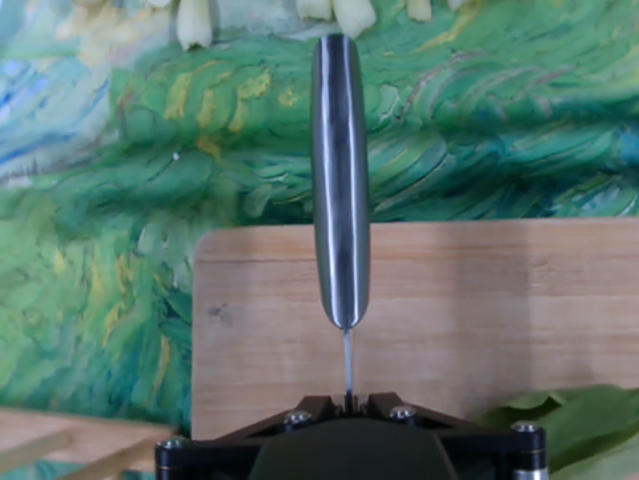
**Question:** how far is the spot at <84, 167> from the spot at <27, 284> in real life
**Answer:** Around 68 mm.

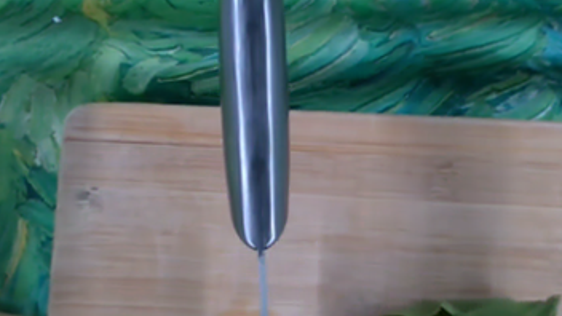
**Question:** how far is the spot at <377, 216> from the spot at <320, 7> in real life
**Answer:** Around 104 mm.

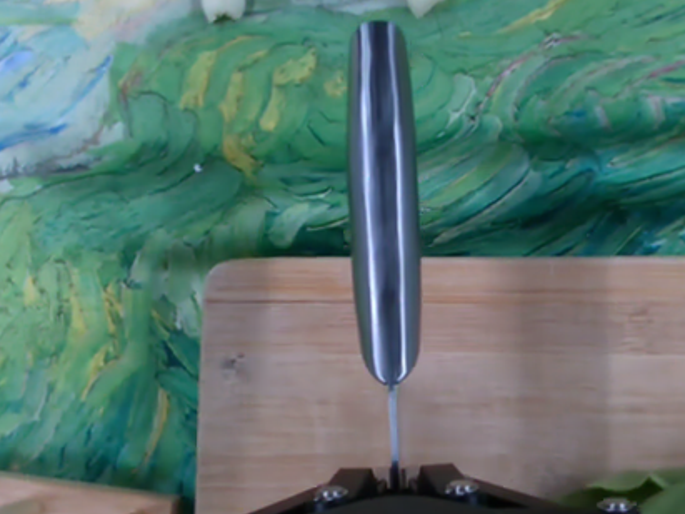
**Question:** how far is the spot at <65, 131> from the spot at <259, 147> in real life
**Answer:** Around 82 mm.

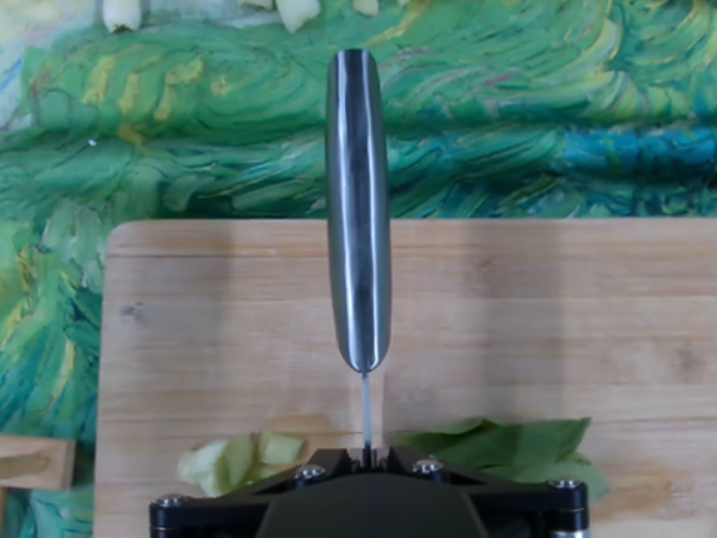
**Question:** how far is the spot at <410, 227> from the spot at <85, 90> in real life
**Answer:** Around 172 mm.

